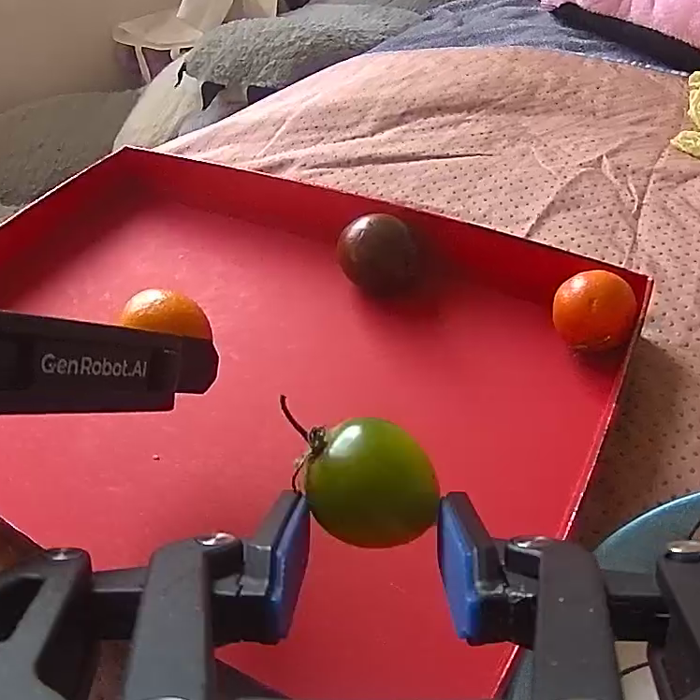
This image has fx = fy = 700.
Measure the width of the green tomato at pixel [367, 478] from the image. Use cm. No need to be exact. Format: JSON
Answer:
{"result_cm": 3}
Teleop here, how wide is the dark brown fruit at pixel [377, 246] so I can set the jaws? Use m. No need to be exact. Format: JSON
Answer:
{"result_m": 0.04}
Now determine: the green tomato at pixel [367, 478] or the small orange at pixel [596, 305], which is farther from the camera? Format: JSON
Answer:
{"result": "small orange"}
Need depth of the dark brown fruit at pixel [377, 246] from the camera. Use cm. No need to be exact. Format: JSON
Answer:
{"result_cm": 34}
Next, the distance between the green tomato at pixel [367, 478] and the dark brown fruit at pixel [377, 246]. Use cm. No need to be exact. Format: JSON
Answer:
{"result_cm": 21}
